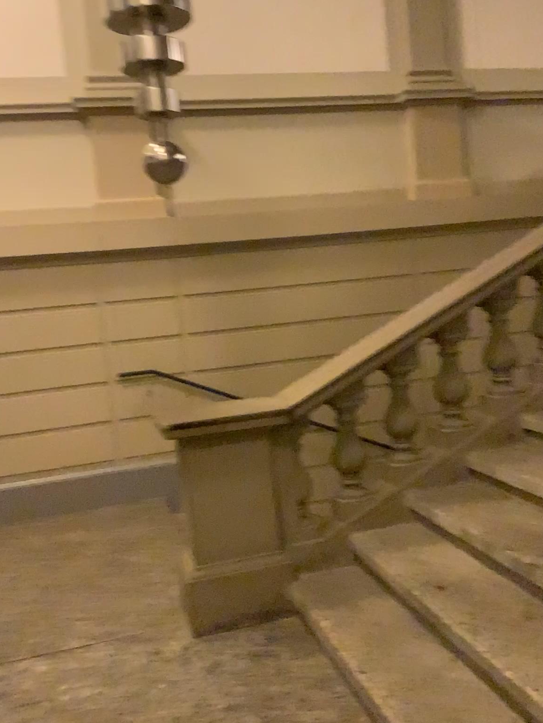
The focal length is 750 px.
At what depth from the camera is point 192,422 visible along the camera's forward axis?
335 cm

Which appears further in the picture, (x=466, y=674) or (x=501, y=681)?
(x=466, y=674)

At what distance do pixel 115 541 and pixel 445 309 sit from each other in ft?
8.22

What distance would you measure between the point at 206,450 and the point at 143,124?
1.46 m

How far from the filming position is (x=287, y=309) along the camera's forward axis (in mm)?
3709

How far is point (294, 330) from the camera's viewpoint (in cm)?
372

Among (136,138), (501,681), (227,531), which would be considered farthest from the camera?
(227,531)

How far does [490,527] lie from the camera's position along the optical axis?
3036 millimetres

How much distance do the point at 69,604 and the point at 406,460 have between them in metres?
1.84

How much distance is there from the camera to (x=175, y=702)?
109 inches

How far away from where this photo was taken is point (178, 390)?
3.69m

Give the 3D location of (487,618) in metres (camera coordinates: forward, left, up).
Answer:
(2.54, -0.74, -0.88)

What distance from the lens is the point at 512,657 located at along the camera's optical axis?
7.48 ft

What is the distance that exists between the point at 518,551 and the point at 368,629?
0.65 meters

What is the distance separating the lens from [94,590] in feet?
13.0

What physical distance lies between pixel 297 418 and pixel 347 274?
0.77 meters

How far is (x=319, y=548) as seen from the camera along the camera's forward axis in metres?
3.57

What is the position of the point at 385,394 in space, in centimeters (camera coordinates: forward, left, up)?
(368, -56, -16)

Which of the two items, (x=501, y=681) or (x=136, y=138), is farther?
(x=136, y=138)

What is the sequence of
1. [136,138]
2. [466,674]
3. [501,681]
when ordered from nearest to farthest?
[501,681] → [466,674] → [136,138]

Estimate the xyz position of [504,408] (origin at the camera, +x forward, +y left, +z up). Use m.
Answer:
(3.82, -1.21, -0.24)

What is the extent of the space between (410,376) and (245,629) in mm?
1422
